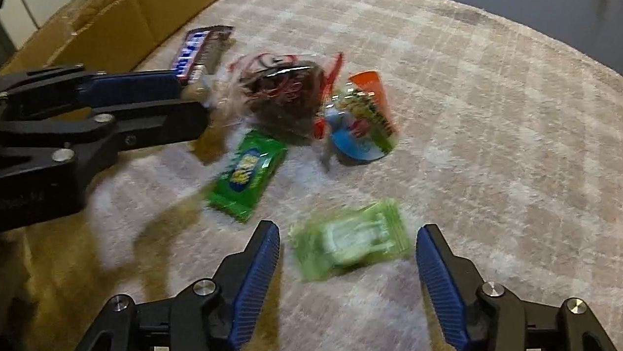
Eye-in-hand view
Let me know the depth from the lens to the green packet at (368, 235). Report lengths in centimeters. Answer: approximately 12.3 centimeters
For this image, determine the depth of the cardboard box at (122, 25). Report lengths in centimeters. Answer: approximately 17.2 centimeters
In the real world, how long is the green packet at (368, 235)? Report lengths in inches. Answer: approximately 1.9 inches
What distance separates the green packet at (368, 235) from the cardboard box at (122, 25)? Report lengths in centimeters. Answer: approximately 22.8 centimeters
